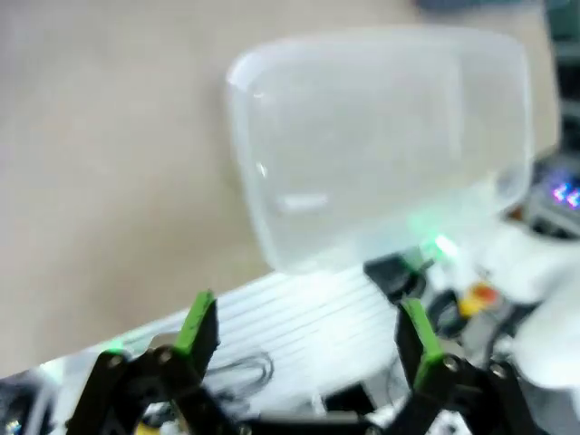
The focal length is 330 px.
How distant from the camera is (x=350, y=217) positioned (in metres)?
0.409

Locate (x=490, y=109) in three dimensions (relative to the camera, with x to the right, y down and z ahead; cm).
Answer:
(29.8, -16.8, 40.5)

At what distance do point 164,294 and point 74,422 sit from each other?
33.7 centimetres

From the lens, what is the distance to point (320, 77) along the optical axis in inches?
13.38

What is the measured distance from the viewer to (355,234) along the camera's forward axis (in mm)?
420

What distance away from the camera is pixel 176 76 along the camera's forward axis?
304mm

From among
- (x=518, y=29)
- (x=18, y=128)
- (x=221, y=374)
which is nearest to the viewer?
(x=18, y=128)

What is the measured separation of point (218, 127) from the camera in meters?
0.333

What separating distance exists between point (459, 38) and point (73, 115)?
48.8cm

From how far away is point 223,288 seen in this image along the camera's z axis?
0.403 m

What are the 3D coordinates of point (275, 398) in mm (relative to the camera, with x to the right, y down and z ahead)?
(-36, 423, 713)

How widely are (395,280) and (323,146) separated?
30.5 centimetres

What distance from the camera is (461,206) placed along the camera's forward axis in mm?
452

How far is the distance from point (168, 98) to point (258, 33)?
11.8 centimetres

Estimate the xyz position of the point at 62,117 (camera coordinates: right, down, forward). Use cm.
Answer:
(-24.7, -11.4, 28.4)

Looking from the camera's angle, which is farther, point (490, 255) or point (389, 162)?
point (490, 255)

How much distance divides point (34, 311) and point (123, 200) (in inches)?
8.83

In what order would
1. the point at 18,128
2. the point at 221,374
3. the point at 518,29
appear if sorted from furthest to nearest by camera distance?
the point at 221,374 > the point at 518,29 > the point at 18,128

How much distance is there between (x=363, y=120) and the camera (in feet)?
1.208

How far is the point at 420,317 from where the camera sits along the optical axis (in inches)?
4.65

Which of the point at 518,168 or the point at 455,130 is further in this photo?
the point at 518,168

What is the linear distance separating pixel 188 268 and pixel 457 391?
1.130 ft

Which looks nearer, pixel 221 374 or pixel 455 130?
pixel 455 130
